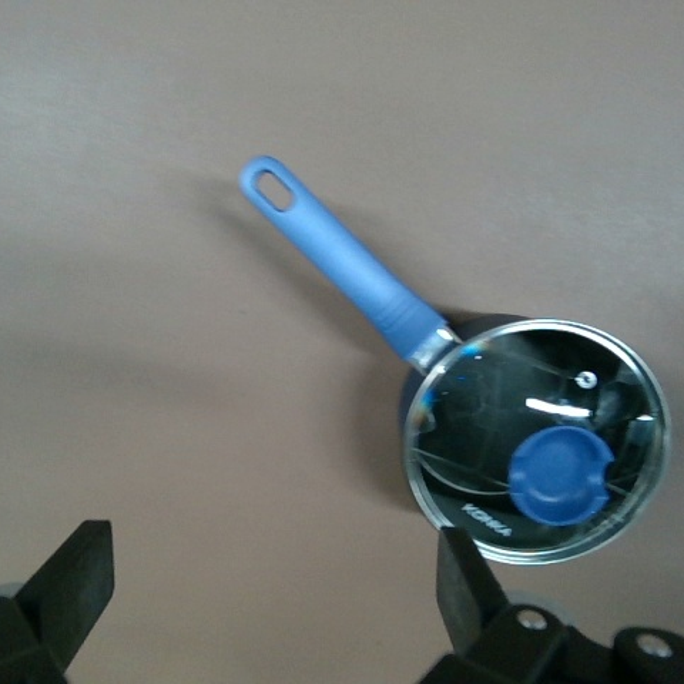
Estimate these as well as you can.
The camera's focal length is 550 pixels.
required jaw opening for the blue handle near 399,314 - 2.7 centimetres
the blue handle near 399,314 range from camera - 34.7 centimetres
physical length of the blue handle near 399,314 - 15.5 centimetres
